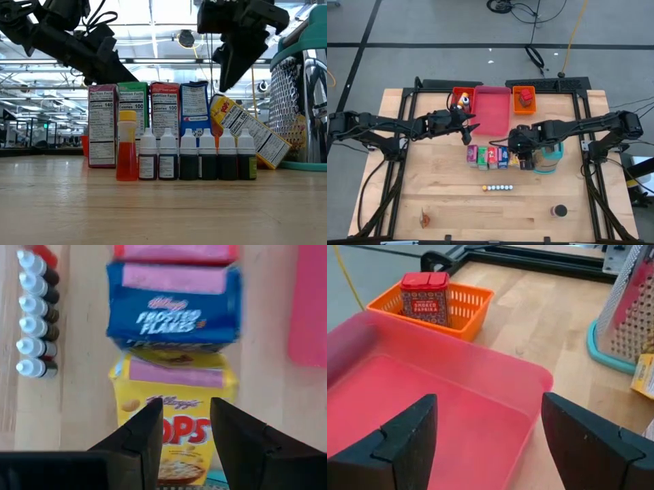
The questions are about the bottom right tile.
The left/right displacement of the red paprika tin at column 424, row 296 relative to the tool tip is 6 cm to the left.
In the photo, the pink tray at column 384, row 386 is found to the left of the gripper.
Along where the gripper points, the separation between its tips and the red paprika tin at column 424, row 296 is 28 cm.
